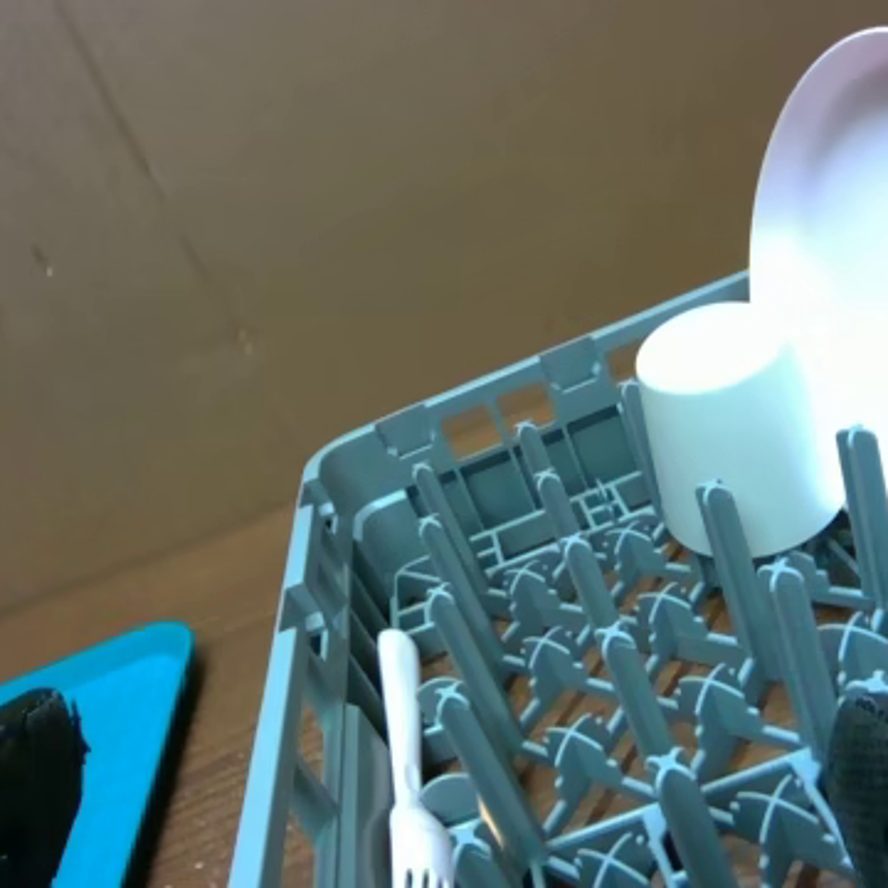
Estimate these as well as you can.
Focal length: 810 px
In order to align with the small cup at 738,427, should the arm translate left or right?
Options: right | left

right

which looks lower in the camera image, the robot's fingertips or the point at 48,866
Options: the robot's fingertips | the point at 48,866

the point at 48,866

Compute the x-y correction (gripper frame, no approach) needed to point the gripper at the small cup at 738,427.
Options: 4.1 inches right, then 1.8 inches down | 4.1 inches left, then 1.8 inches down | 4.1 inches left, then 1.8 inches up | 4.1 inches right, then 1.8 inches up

4.1 inches right, then 1.8 inches down

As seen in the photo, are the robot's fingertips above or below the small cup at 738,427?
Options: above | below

below

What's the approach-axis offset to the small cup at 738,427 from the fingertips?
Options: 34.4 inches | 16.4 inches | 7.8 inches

7.8 inches

